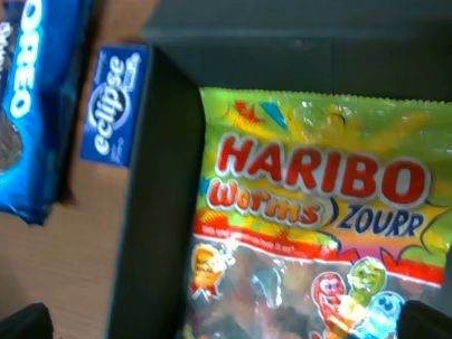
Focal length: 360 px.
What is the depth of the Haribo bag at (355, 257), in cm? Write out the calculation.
Actual size: about 13.1 cm
Opposite edges: (193, 230), (444, 272)
Size in the image = sqrt((444 - 193)^2 + (272 - 230)^2) = 254 px
Depth = focal length * actual size / size in the image = 360 * 13.1 / 254 = 18.6 cm
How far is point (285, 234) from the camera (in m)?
0.188
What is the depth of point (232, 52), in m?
0.156
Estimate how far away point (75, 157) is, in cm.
26.5
